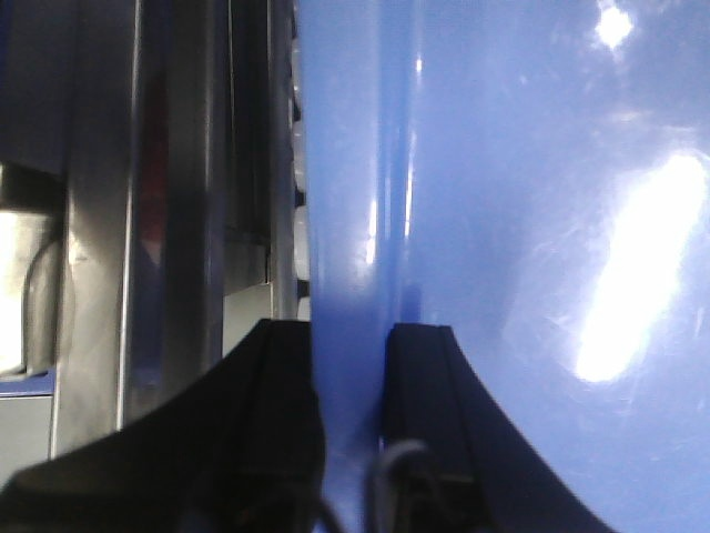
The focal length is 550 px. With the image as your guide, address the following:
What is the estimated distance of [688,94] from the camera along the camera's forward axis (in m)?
0.14

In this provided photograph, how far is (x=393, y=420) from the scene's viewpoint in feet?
0.28

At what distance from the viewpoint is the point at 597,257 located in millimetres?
150

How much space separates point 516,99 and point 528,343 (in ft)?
0.22

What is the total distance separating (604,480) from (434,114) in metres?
0.12

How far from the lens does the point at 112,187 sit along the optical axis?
0.654 feet

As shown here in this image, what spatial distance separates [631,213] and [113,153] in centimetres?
17.2

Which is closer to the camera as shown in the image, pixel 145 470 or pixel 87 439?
pixel 145 470

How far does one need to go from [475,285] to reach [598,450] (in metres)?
0.06

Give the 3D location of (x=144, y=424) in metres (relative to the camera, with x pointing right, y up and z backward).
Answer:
(-0.026, -0.024, -0.073)

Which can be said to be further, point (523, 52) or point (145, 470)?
point (523, 52)

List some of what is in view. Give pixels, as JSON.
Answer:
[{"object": "steel rail", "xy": [168, 222]}]

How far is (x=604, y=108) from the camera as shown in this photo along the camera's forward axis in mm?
144

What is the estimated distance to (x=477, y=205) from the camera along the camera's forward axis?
0.502ft

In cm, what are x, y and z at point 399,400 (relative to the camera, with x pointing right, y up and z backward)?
(0.9, -2.4, -8.4)

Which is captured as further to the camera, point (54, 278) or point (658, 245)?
point (54, 278)

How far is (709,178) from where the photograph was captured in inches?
5.59

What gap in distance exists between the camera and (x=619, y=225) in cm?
14.7
